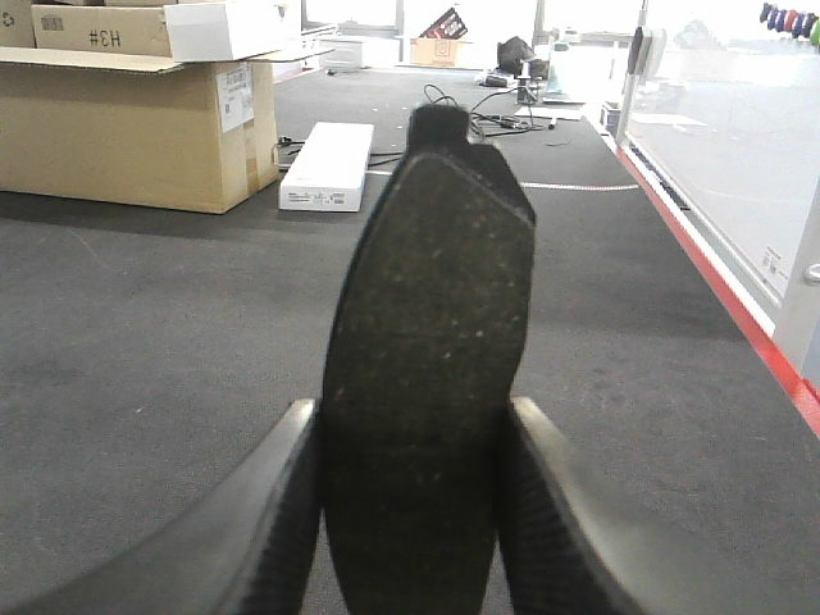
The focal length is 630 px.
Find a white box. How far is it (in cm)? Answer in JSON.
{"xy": [323, 180], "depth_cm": 113.1}
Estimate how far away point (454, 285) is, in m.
0.11
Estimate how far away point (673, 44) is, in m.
1.38
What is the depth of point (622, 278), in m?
0.90
